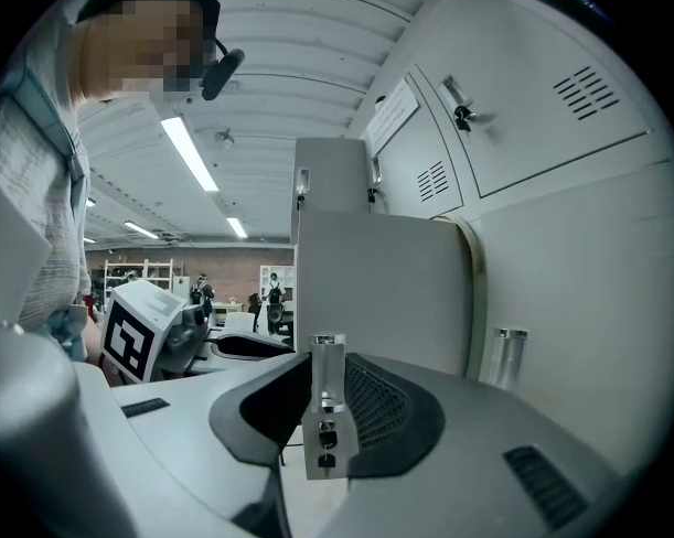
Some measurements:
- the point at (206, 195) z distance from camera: 8 ft
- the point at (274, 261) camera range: 15 ft
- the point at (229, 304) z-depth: 14 ft
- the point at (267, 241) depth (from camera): 14 ft
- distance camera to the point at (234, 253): 14 ft
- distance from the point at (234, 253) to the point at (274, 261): 4 ft
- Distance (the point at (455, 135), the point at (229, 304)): 17 ft
